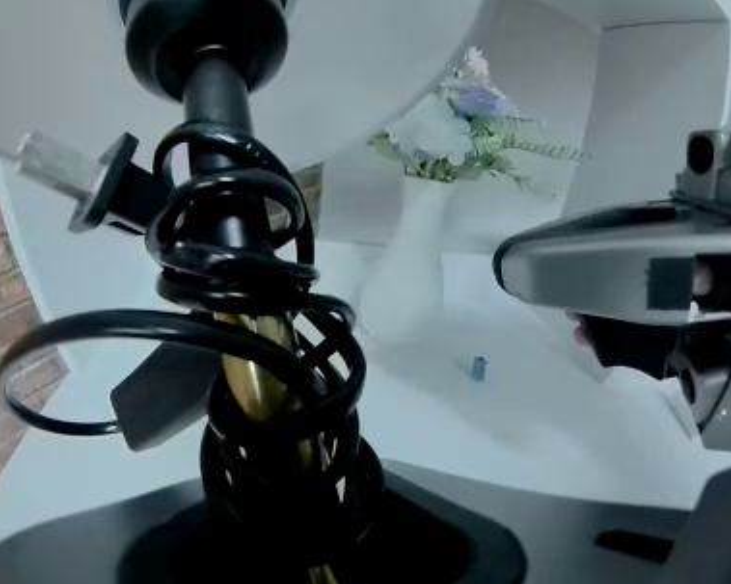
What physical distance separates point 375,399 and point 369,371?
40mm

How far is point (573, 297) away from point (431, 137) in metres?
0.18

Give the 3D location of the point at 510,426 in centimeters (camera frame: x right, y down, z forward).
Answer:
(15.8, 14.0, 28.6)

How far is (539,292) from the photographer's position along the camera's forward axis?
0.362ft

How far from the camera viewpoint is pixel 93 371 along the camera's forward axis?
23.0cm

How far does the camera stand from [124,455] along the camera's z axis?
0.17 meters

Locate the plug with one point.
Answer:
(95, 180)

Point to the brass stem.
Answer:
(247, 372)

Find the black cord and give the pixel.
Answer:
[267,274]

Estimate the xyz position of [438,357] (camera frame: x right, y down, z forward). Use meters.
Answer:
(0.093, 0.081, 0.362)

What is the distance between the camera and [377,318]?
0.36m

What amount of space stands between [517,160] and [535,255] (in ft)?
0.77

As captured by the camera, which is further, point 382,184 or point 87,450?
point 382,184

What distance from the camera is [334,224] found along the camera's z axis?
94.3cm

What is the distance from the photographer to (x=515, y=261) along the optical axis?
11.7 centimetres

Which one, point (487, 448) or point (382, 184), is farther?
point (382, 184)

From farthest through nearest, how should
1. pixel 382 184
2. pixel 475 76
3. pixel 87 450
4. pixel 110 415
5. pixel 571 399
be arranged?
1. pixel 382 184
2. pixel 571 399
3. pixel 475 76
4. pixel 110 415
5. pixel 87 450

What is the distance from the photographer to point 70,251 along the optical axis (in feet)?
0.68

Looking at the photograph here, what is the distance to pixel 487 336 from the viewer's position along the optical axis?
415mm

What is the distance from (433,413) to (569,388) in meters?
0.21
